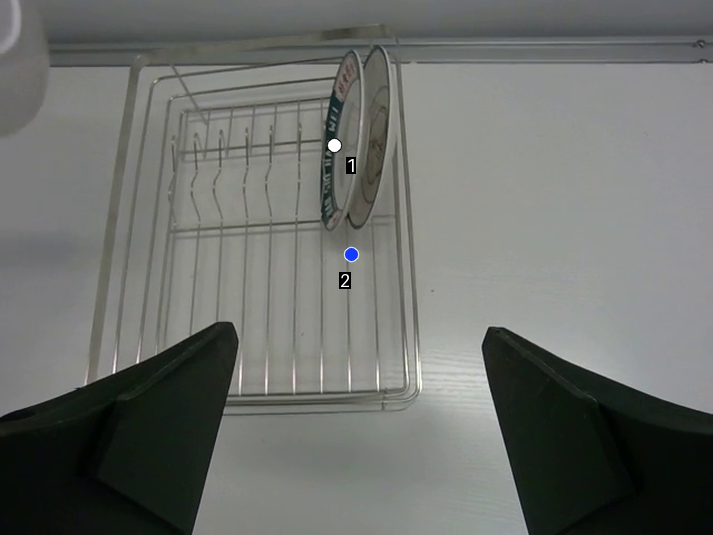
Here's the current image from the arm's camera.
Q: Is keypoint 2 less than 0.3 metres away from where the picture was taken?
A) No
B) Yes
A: A
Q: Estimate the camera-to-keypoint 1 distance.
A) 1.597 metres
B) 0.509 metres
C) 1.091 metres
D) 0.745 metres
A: B
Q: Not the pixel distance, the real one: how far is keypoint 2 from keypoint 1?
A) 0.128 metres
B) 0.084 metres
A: A
